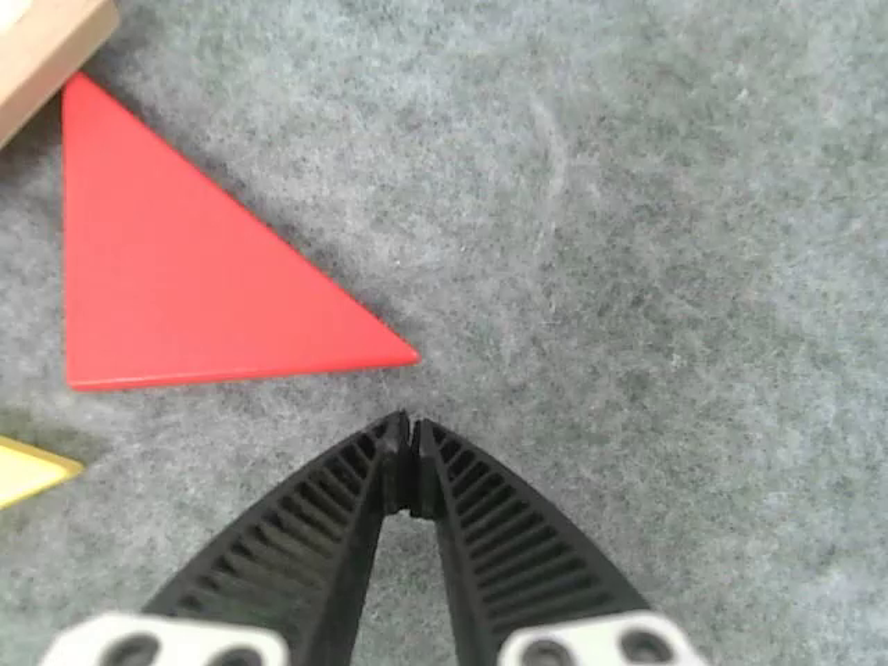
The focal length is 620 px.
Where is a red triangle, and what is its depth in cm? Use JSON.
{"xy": [174, 285], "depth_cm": 12.4}
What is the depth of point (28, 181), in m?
0.131
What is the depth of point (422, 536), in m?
0.134
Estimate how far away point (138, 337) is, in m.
0.122
